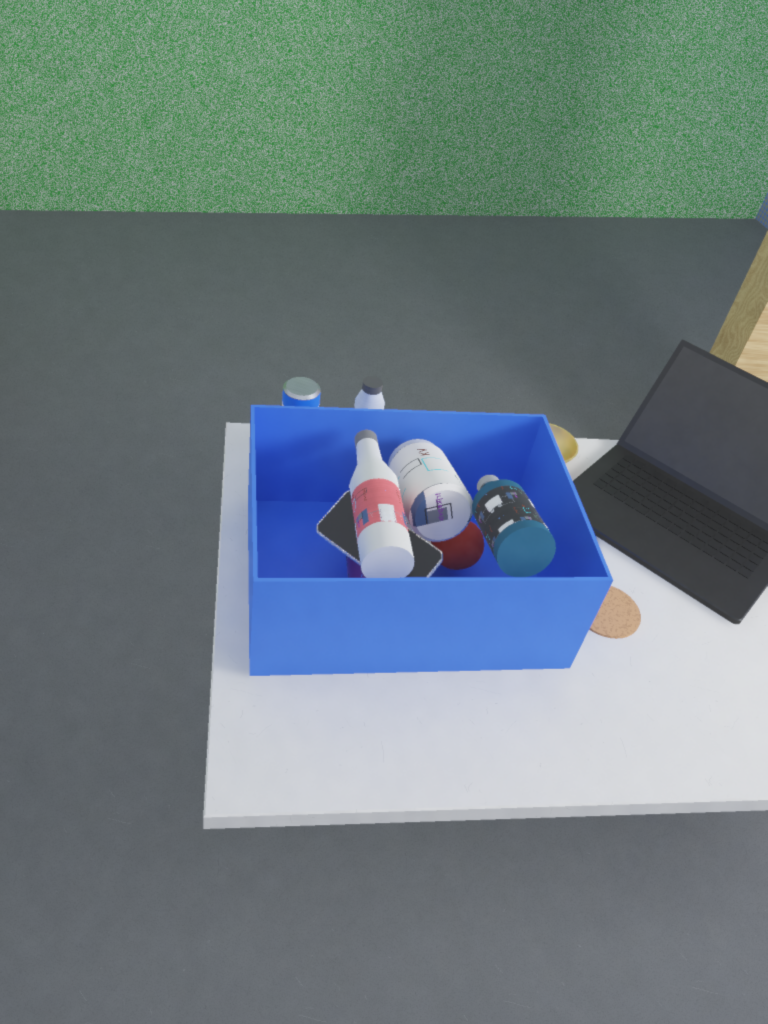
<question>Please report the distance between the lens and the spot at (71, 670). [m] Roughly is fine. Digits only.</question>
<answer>1.8</answer>
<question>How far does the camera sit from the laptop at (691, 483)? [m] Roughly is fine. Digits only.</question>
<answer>1.3</answer>
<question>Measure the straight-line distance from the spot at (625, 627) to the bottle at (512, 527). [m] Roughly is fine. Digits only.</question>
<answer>0.3</answer>
